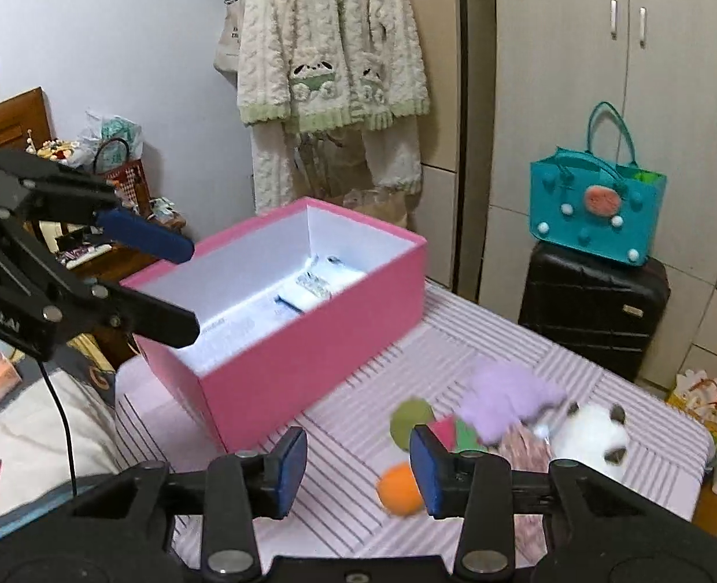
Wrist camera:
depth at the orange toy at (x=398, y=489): 298 millimetres
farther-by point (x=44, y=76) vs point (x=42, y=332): 895 millimetres
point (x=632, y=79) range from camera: 787 millimetres
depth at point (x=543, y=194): 921 millimetres
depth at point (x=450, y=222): 1477 millimetres
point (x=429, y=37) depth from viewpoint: 1177 millimetres
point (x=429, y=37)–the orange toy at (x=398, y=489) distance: 1311 millimetres
